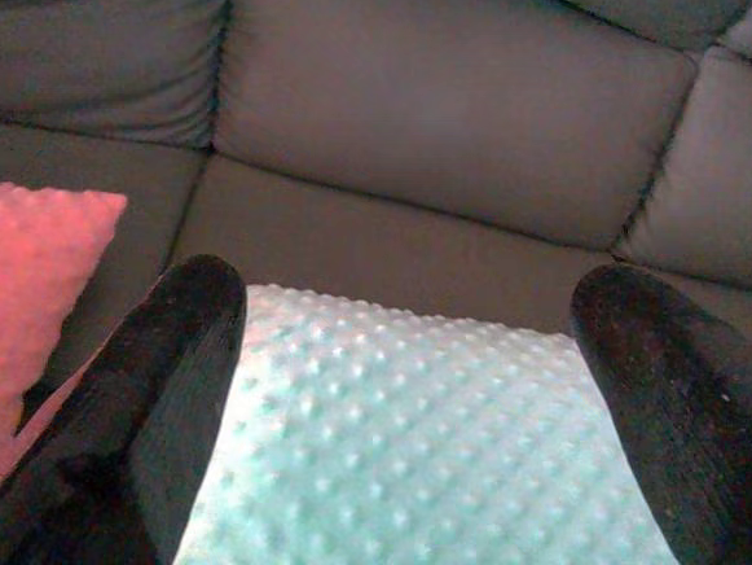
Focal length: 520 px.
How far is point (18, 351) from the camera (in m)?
0.29
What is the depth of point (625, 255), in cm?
68.8
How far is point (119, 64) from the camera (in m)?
0.50
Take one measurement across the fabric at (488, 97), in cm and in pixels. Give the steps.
Real size: about 51.9 cm
Edges: (229, 32), (663, 142)
Size in the image = sqrt((663 - 229)^2 + (142 - 32)^2) = 448 px
